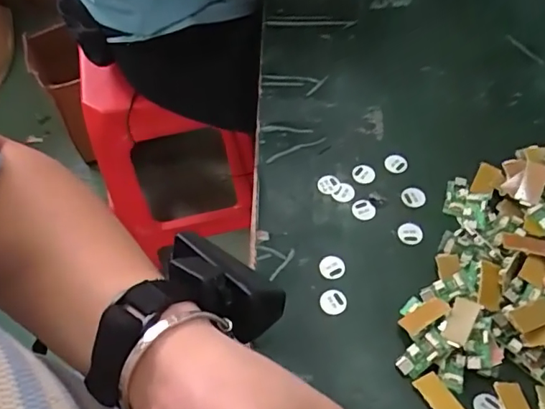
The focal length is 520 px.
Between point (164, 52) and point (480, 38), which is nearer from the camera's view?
point (480, 38)

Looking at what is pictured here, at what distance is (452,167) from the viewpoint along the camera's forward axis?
401 mm

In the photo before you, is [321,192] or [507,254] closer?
[507,254]

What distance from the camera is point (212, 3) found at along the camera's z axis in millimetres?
748

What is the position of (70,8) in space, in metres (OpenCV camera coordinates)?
(-0.310, -0.302, 0.798)

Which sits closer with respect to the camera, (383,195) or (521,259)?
(521,259)

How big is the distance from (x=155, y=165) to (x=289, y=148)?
3.464ft

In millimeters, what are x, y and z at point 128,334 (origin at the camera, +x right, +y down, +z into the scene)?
(-65, 59, 236)

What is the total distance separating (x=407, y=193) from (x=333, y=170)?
59 millimetres

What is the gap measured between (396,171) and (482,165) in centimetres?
6.8

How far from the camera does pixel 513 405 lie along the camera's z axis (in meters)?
0.292

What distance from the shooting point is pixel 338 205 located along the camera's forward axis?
386 mm

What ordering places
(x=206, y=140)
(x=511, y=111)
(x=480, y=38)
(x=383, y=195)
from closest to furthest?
(x=383, y=195)
(x=511, y=111)
(x=480, y=38)
(x=206, y=140)

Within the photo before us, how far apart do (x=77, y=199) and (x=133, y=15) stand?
504 millimetres

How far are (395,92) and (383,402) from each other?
0.893 feet

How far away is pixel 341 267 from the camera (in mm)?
355

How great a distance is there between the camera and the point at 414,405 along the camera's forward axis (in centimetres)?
29.7

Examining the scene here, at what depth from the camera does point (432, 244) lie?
0.363 meters

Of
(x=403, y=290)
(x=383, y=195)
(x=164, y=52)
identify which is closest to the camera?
(x=403, y=290)

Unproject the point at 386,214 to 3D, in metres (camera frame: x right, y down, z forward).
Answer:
(0.085, 0.008, 0.383)

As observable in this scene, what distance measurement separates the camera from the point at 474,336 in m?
0.315

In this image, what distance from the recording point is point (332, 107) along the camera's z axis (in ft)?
1.485

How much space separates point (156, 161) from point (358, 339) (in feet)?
3.819
